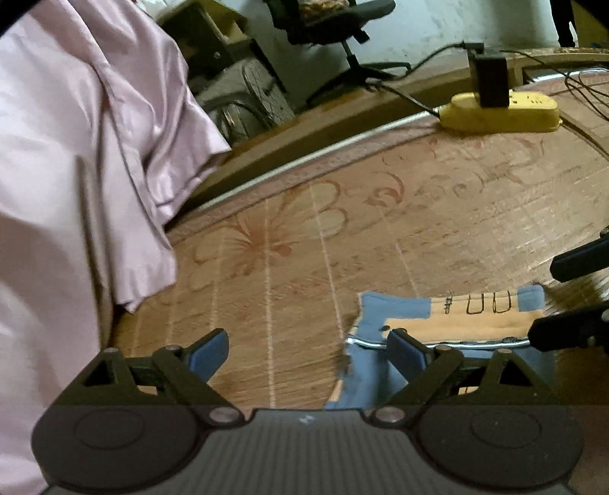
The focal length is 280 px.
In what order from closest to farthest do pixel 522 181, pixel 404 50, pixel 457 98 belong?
pixel 522 181 < pixel 457 98 < pixel 404 50

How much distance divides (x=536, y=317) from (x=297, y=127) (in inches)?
13.54

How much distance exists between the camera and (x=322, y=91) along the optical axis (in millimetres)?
1376

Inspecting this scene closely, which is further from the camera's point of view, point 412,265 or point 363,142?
point 363,142

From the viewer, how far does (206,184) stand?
0.38 meters

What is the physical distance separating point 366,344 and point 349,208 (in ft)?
0.47

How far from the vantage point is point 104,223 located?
264mm

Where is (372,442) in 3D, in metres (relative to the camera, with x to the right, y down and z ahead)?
(0.013, 0.035, 0.046)

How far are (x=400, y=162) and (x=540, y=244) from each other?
0.17 metres

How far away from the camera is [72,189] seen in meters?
0.19

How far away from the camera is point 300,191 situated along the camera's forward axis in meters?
0.31

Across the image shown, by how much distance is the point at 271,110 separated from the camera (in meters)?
0.43

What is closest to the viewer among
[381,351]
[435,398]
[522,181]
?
[435,398]

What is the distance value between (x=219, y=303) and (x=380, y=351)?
0.536 feet

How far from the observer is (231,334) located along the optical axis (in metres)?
0.23

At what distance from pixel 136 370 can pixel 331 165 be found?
29.8cm

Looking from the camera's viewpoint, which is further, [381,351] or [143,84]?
[143,84]

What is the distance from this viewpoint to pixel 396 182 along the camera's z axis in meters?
0.26

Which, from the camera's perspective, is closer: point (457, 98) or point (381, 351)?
point (381, 351)

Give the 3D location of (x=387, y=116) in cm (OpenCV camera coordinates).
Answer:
(10.2, -18.9, 31.9)

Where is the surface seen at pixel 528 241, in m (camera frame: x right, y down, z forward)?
(0.164, -0.016, 0.162)

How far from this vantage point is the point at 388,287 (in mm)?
194

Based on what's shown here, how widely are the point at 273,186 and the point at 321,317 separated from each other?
19.9 cm
